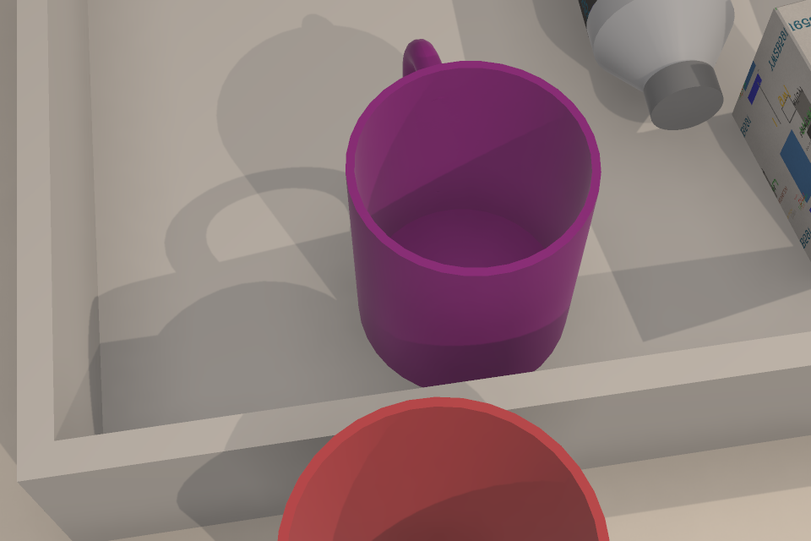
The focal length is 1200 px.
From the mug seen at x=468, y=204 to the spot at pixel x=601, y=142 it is 0.069 m.
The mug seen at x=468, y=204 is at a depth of 0.500 m.
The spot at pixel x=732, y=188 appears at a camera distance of 0.511 m.
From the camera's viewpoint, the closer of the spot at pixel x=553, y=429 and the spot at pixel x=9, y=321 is the spot at pixel x=553, y=429.
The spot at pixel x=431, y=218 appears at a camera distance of 0.501 m.
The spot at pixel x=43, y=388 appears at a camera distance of 0.393 m.
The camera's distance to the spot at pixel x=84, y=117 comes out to 0.513 m.
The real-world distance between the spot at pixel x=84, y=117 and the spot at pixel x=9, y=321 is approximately 0.092 m.
